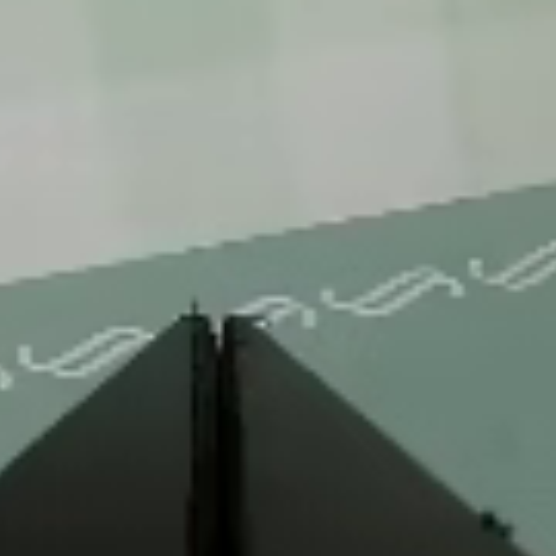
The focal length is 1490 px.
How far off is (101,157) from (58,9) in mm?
34

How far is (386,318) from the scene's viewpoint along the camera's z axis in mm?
344

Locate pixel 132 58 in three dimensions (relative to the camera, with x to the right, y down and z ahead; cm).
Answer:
(-3.2, -4.8, 32.2)

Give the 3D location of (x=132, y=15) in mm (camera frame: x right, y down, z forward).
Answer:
(-32, -57, 320)

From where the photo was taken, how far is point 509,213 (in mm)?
346

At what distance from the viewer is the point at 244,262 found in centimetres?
33.5

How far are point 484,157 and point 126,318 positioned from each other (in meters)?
0.09

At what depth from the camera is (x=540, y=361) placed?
0.35m

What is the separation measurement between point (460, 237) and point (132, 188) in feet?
0.25

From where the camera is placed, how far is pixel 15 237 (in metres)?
0.32

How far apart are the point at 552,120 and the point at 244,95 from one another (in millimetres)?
73

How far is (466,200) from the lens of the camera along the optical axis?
343mm

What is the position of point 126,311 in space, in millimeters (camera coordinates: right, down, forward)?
(-34, 7, 331)

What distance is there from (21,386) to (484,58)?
0.13 metres

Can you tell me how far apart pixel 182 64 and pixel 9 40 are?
0.125ft

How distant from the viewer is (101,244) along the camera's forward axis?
327mm

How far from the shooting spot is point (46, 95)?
1.047 feet

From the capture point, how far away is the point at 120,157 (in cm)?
32.5
